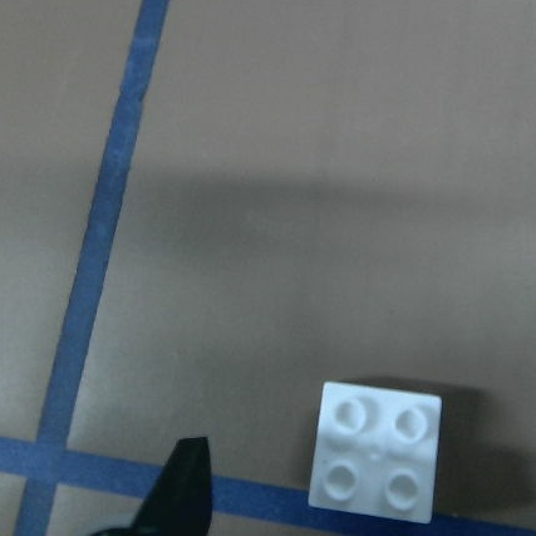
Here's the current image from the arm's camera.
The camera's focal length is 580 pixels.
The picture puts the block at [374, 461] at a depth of 6 inches.
